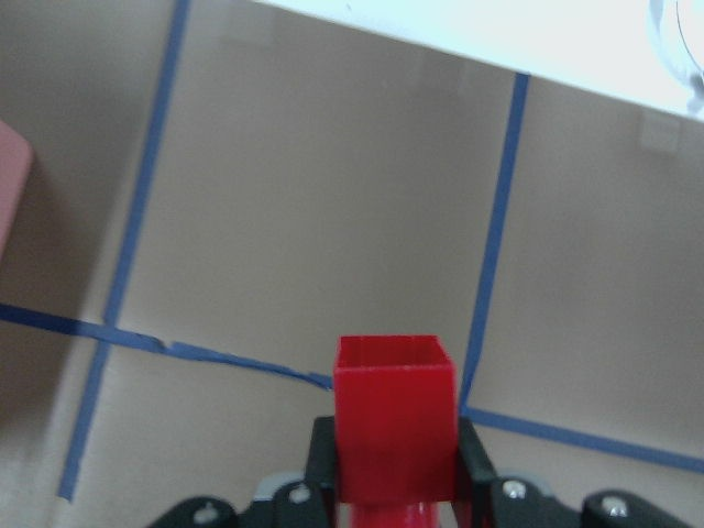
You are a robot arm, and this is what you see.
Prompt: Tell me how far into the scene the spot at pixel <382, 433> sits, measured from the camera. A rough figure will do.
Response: 136 mm.

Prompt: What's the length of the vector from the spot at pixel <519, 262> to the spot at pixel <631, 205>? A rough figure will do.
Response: 100 mm.

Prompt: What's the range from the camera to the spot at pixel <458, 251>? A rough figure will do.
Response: 390 mm.

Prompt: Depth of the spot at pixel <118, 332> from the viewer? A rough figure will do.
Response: 353 mm.

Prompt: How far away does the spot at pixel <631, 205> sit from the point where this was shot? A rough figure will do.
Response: 398 mm.

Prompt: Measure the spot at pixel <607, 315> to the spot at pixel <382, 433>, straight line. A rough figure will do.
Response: 314 mm.

